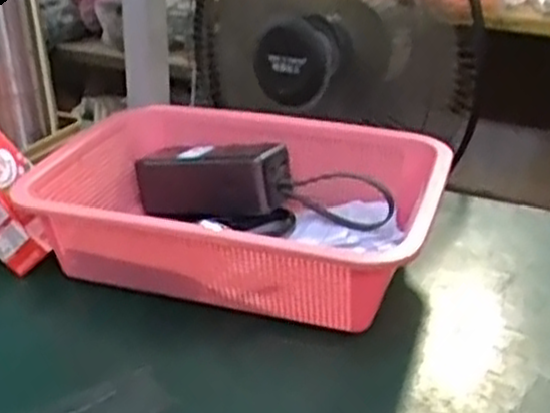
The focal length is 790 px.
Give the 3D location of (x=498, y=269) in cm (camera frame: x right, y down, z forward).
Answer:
(17.5, 4.9, 62.6)

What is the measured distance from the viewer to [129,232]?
1.780 feet

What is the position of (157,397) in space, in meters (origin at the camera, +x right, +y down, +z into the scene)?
(-0.072, 0.117, 0.479)

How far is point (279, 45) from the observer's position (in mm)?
862

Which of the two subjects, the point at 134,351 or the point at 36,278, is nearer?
the point at 134,351

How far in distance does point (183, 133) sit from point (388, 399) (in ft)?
1.069

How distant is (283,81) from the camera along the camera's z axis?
2.820ft

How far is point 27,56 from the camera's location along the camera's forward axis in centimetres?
70.1

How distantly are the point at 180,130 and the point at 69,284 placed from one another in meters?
0.186

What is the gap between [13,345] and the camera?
1.749 feet

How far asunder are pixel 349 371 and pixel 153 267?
0.154m

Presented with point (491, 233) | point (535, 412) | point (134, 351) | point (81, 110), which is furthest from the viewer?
point (81, 110)

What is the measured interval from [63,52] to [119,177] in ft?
4.829

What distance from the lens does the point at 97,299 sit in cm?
58.0

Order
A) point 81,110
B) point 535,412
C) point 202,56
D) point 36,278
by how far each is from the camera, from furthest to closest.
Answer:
point 81,110, point 202,56, point 36,278, point 535,412

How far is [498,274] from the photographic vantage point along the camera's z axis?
2.027 ft

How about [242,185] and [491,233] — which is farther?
[491,233]

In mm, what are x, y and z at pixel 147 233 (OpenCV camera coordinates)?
(-87, 18, 538)

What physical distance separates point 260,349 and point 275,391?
4.1 centimetres

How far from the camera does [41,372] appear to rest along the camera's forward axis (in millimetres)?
510

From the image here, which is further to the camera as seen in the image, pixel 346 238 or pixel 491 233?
pixel 491 233

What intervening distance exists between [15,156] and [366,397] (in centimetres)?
33.5

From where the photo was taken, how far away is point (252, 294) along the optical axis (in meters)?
0.539
